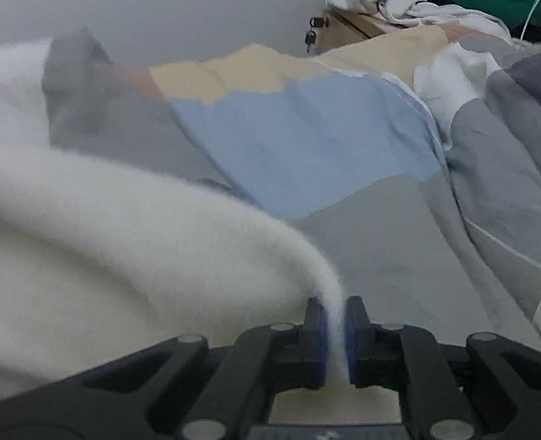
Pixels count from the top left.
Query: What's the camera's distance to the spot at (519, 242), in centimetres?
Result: About 21.1 cm
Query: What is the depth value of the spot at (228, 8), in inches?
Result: About 33.7 in
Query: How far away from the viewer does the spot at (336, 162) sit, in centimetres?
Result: About 26.7 cm
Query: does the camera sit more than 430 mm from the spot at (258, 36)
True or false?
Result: True
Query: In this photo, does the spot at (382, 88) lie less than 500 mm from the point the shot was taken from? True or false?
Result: True
